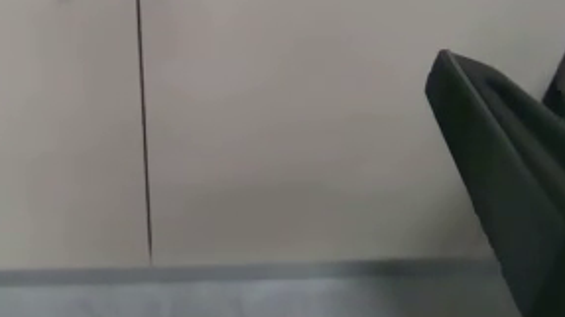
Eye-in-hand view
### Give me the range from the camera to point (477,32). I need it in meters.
0.619 meters

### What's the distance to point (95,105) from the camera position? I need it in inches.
23.7 inches

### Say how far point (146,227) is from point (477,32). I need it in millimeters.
409 millimeters

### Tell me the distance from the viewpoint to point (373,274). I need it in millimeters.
943 millimeters

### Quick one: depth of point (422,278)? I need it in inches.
37.8 inches

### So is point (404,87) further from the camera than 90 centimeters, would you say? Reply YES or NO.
NO

